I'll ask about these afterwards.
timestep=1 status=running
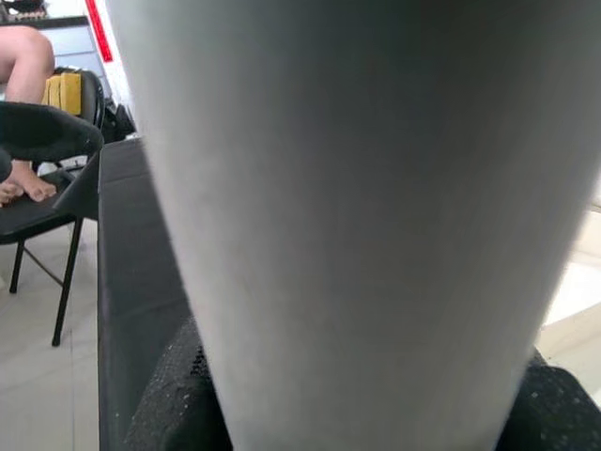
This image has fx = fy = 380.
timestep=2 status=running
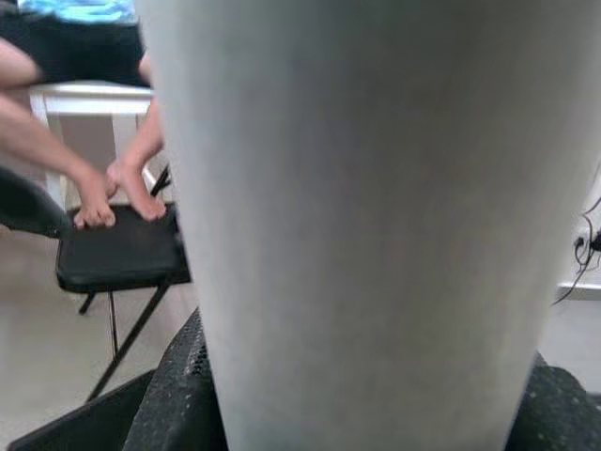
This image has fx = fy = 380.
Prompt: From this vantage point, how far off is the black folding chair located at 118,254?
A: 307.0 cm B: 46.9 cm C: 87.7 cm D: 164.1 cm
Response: C

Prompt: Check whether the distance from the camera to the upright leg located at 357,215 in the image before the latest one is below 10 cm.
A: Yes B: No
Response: A

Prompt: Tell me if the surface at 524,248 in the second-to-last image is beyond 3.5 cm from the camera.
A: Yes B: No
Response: A

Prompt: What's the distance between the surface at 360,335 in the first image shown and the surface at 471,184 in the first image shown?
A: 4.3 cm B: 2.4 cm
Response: B

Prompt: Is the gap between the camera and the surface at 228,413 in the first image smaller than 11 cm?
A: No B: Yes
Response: B

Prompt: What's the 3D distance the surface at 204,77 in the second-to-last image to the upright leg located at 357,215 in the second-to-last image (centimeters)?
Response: 2.3 cm

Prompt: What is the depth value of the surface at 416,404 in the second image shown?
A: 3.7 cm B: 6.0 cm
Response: B

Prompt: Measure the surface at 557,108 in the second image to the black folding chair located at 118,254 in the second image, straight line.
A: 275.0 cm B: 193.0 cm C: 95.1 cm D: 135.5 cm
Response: C

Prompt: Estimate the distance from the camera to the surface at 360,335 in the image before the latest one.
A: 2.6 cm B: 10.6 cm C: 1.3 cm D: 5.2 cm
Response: D

